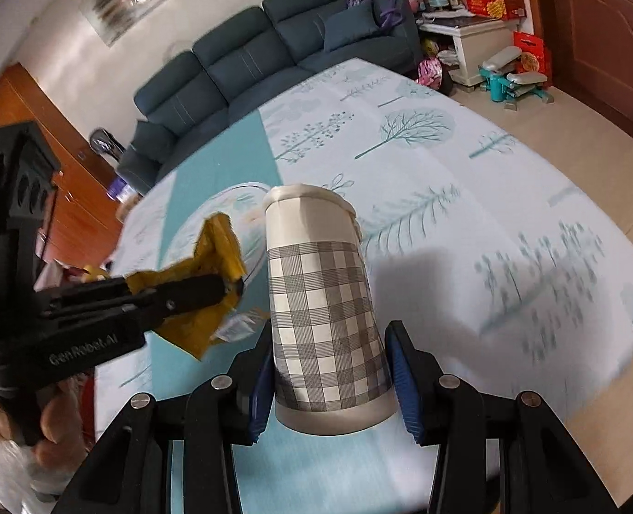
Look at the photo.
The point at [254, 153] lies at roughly 42.4 centimeters from the camera.
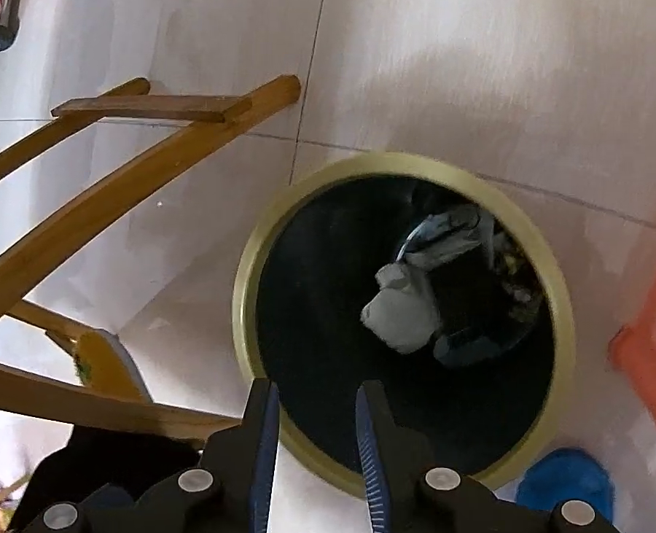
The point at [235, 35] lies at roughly 66.8 centimeters from the camera.
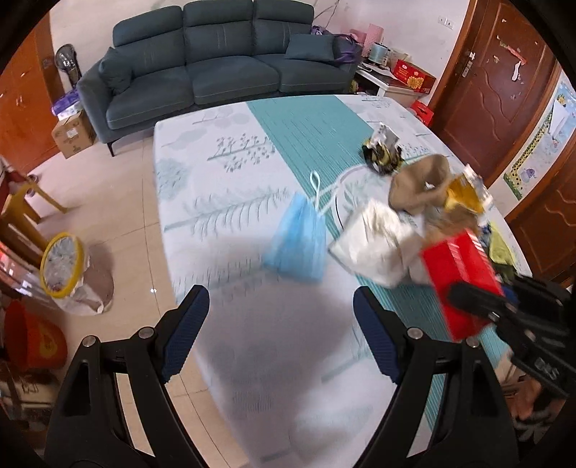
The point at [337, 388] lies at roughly 16.5 centimeters from the camera.
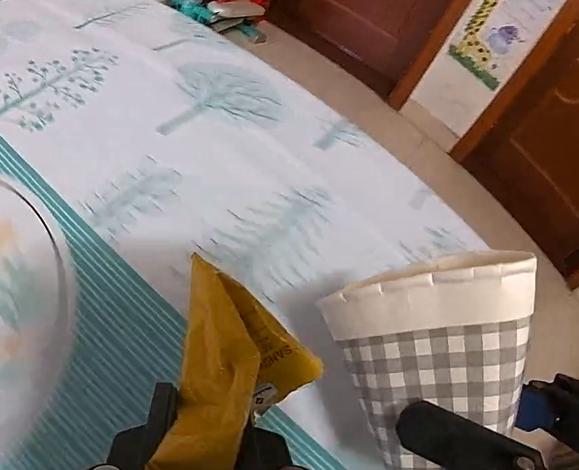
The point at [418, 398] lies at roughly 15.4 centimeters from the camera.
